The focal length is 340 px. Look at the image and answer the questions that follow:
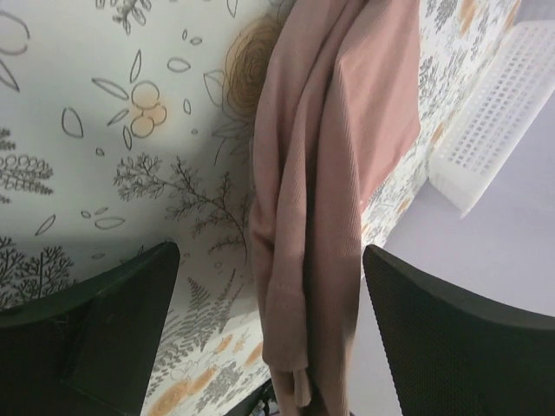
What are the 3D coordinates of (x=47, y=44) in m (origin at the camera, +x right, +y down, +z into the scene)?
(-0.050, -0.037, 0.075)

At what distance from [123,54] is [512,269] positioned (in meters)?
0.855

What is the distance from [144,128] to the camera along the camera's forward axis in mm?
107

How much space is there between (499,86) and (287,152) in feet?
1.967

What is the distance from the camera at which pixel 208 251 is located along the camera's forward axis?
7.05 inches

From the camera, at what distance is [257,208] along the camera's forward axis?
138 millimetres

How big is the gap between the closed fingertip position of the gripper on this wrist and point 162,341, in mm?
93

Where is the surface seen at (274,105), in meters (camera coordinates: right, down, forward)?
(0.001, -0.039, 0.125)

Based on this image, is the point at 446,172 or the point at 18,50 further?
the point at 446,172

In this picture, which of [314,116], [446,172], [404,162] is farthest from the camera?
[446,172]

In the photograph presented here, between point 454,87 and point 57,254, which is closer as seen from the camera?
point 57,254

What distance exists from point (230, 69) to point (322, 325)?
0.104m

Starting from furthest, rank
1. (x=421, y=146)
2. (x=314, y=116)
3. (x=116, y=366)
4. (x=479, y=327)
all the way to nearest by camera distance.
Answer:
(x=421, y=146) → (x=314, y=116) → (x=116, y=366) → (x=479, y=327)

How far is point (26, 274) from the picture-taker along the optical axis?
0.334ft

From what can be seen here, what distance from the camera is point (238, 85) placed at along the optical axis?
0.131 m

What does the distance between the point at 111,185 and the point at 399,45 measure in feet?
0.470

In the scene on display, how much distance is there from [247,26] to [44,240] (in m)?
0.096

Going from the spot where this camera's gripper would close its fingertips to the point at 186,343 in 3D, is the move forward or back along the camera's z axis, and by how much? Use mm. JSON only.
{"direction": "forward", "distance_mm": 70}

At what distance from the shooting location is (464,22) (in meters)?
0.331

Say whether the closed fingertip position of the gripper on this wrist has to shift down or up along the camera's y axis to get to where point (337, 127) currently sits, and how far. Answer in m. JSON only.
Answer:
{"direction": "up", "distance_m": 0.049}

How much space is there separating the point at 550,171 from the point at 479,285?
0.280 metres

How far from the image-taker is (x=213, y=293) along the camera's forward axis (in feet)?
0.693

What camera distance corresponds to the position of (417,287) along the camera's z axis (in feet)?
0.313

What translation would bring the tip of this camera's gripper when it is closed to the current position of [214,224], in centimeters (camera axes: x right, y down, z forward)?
(-2.7, -1.2, 2.0)

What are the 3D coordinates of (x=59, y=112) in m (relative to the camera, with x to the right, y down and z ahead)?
(-0.053, -0.025, 0.085)

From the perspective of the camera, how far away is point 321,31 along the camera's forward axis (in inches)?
5.00

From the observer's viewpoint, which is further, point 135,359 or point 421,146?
point 421,146
